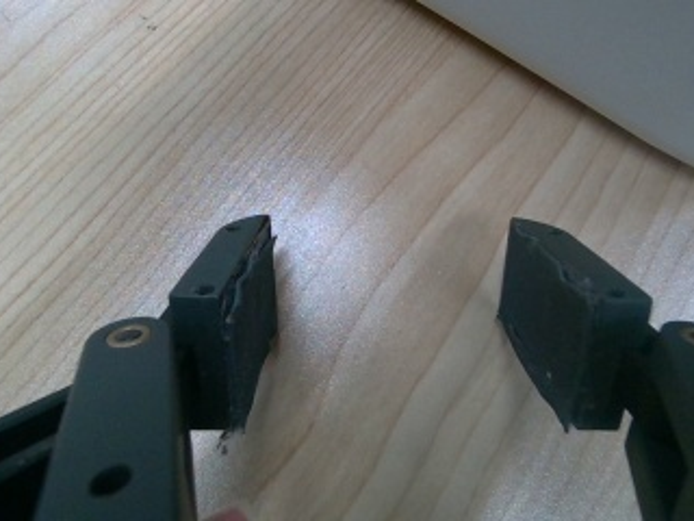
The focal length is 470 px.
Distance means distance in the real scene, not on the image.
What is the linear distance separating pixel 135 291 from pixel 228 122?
0.158 ft

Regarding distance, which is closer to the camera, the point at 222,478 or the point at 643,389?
the point at 643,389

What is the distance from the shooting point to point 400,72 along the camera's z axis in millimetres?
127

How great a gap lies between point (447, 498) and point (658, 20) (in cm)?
10.5

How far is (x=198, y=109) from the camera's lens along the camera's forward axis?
0.405 ft

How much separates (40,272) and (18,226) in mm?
13

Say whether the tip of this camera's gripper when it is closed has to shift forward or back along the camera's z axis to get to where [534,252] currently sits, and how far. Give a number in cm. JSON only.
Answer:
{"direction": "back", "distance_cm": 2.4}

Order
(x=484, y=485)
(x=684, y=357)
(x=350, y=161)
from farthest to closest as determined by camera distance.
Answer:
(x=350, y=161) > (x=484, y=485) > (x=684, y=357)

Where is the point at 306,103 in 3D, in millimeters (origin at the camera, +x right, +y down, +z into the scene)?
(-10, -41, 124)

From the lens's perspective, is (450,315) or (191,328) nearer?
(191,328)

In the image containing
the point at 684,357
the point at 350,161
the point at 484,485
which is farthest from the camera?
the point at 350,161

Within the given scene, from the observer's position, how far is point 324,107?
0.124m

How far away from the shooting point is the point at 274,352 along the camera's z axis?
0.107 meters

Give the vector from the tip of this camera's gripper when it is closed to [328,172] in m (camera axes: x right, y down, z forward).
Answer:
(-0.012, -0.018, 0.011)

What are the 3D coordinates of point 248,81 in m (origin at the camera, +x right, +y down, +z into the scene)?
(-0.026, -0.048, 0.126)

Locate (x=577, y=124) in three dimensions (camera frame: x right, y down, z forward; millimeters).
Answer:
(62, -36, 123)

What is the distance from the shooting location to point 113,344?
7.0cm

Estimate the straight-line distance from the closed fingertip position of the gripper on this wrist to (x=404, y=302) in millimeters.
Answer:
16

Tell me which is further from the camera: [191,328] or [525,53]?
[525,53]

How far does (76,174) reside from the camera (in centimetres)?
11.8

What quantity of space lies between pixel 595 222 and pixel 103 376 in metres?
0.111

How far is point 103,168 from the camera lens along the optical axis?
119mm

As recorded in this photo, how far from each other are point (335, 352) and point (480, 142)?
6.5cm

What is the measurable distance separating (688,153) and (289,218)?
0.097m

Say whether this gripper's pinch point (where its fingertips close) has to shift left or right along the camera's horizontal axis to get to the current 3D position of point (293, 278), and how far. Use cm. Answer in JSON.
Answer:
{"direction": "left", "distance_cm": 2.0}

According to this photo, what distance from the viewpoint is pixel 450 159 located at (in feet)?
0.394

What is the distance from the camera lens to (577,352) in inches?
2.82
